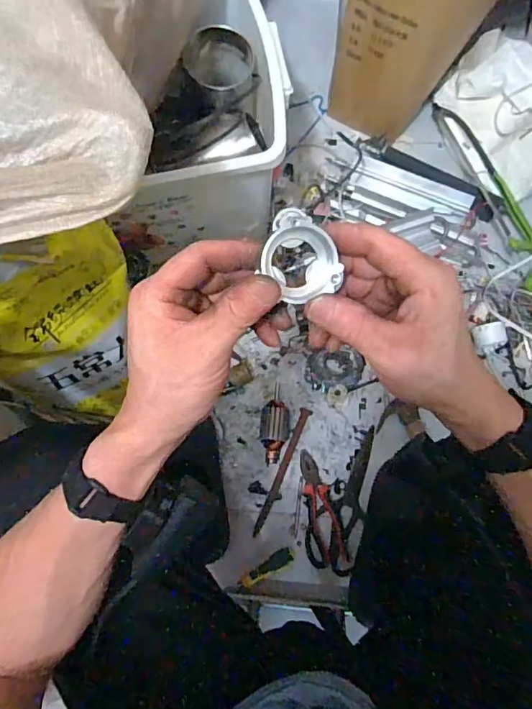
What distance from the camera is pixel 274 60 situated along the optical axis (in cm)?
74.9

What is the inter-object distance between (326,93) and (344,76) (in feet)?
0.439

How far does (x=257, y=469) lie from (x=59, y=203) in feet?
2.063

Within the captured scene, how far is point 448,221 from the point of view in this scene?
0.934 metres

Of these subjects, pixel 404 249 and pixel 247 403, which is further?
pixel 247 403

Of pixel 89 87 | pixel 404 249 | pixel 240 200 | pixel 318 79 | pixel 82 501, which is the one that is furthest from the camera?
pixel 318 79

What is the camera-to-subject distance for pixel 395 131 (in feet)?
3.546

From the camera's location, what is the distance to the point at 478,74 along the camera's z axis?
1.029 metres

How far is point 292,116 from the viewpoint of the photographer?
1.107 metres

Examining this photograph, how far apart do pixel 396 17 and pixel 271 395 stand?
2.316 feet

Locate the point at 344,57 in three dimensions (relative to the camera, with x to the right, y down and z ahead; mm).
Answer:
(156, -588, 940)

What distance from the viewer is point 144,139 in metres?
0.400

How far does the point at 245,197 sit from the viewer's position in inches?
33.02

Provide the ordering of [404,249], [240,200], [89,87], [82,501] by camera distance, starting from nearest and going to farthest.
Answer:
[404,249] < [82,501] < [89,87] < [240,200]

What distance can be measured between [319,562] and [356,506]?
0.383ft

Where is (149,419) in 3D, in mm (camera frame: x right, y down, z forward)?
(-70, 39, 288)

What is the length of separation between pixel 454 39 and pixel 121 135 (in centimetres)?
83.9

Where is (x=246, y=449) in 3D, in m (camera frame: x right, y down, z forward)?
(-0.037, 0.181, 0.902)

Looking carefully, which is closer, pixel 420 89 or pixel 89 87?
pixel 89 87

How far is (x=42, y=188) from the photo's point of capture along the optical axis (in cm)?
36.9

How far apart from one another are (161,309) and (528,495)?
0.896 feet

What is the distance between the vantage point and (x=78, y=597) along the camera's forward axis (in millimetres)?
330

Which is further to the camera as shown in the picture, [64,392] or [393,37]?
[393,37]
